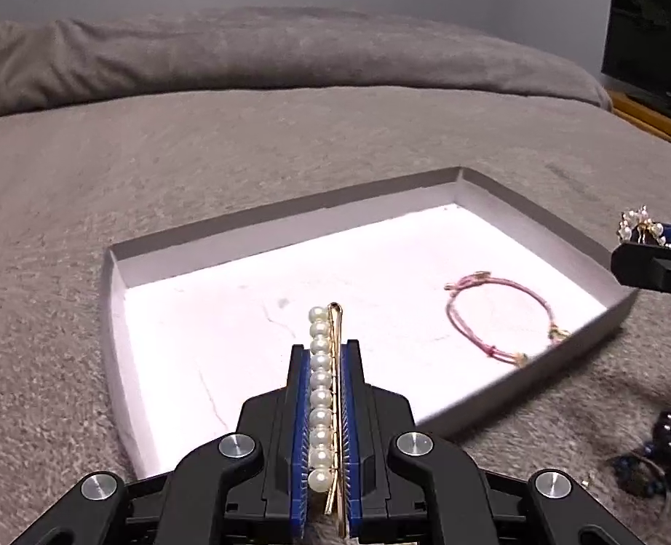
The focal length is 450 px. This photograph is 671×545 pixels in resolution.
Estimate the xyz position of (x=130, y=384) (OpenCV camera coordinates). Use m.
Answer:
(-0.100, 0.056, 0.200)

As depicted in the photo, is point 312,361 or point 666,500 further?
point 666,500

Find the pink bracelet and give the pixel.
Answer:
(503,314)

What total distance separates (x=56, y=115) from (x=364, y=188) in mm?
570

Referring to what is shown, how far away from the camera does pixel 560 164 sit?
497mm

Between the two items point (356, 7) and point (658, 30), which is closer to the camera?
point (658, 30)

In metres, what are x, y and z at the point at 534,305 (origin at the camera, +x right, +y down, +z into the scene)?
(0.130, 0.023, 0.274)

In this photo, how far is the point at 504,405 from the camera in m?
0.206

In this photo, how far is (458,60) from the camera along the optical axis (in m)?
0.781

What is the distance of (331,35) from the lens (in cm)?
73.6

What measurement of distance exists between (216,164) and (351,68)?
0.406 metres

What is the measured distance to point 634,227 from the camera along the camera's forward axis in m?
0.173

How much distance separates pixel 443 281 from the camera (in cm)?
29.5

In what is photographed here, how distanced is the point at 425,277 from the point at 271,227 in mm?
111

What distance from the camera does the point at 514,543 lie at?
66 mm

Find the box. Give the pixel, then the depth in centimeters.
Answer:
(284, 228), 31.3 centimeters

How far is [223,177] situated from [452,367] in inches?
11.71

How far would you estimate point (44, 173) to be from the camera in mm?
421
